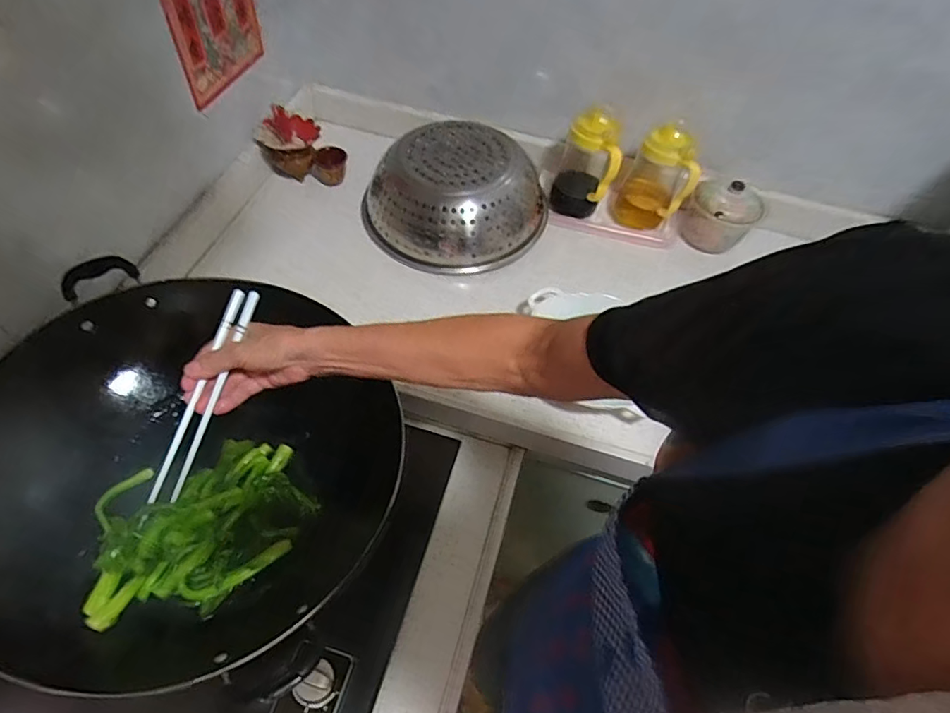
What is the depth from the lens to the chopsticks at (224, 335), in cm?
48.7
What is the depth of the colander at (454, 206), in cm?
82.4
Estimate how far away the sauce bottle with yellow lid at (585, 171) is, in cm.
83.3
